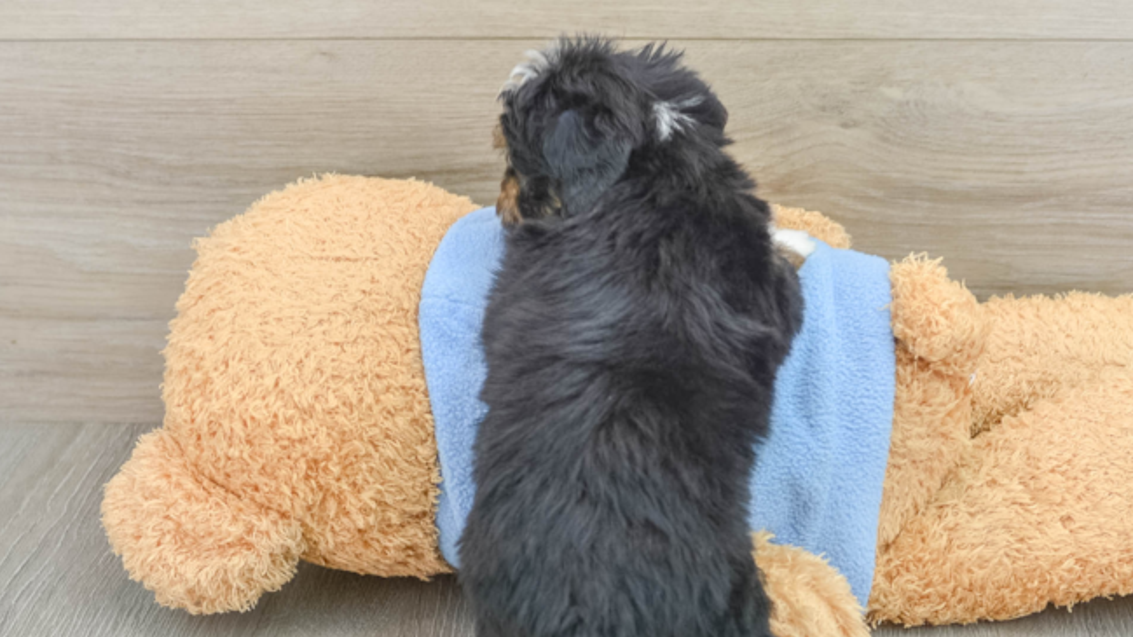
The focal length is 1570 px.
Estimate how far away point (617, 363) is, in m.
0.56
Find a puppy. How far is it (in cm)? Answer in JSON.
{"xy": [629, 423], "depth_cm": 55.3}
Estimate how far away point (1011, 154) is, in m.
0.74
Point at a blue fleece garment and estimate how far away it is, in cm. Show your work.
Position in the image: (805, 410)
Edge pixels: (425, 348), (889, 431)
Span in the image = sqrt((889 - 425)^2 + (431 - 348)^2) = 471 px
Actual span: about 18.9 cm
Distance from the camera = focal length * actual span / span in the image = 1570 * 18.9 / 471 = 63.0 cm
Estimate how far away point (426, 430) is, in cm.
64.7
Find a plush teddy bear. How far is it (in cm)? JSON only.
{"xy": [957, 489], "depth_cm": 67.6}
